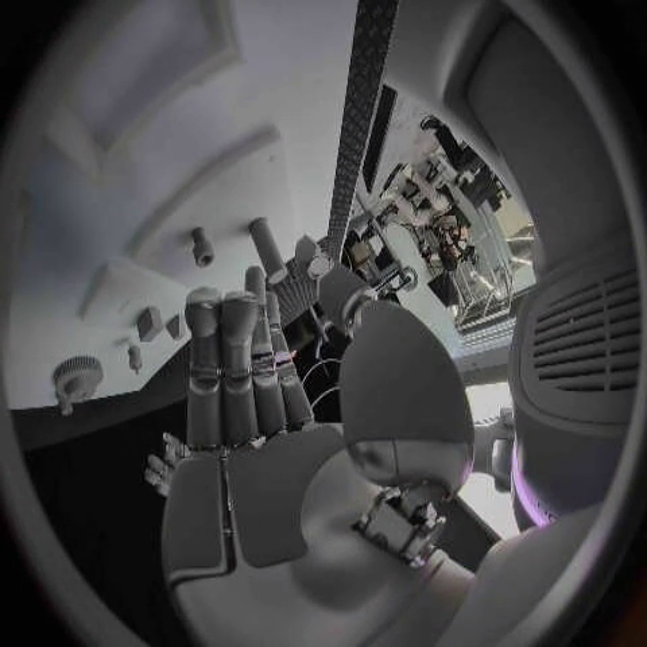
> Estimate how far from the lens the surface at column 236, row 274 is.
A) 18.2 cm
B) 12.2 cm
A) 18.2 cm
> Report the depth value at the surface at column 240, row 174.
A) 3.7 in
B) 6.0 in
A) 3.7 in
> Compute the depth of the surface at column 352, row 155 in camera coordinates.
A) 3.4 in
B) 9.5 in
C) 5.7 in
C) 5.7 in
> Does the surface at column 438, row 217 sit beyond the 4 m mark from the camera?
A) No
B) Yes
A) No
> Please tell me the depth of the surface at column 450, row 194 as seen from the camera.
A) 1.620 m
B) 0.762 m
A) 1.620 m
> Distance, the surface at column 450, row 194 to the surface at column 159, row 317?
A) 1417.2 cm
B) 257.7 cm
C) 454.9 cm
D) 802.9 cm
B) 257.7 cm
